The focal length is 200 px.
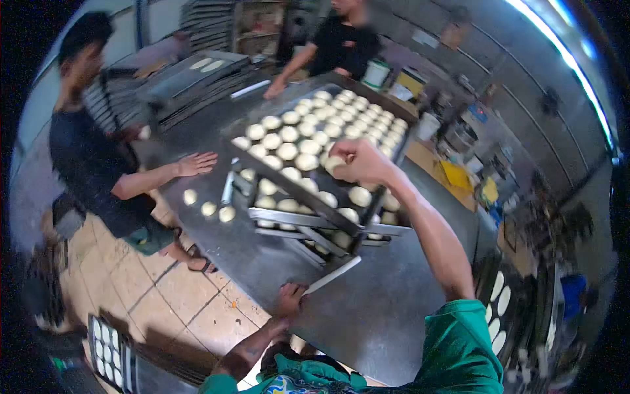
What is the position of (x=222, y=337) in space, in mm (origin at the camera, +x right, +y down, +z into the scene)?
(-640, 884, 1019)

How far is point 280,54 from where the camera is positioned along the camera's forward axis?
2050 mm

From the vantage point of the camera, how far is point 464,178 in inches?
92.51

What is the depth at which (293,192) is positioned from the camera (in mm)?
442

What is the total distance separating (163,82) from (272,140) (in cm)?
91.4

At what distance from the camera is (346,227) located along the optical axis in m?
0.425

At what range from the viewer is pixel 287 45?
2054mm

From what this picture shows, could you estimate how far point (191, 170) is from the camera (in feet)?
2.091

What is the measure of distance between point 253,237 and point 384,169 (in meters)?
0.452

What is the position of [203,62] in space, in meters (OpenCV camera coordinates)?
(-0.729, -0.902, 0.888)

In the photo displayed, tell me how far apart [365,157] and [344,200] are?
0.156m

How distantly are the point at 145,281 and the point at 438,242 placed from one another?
1686mm

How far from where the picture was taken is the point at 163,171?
609mm

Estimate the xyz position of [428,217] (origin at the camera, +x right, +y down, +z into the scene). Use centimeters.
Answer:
(18.1, 2.1, 29.7)

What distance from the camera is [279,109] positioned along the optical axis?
23.22 inches

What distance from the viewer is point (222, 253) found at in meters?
0.562
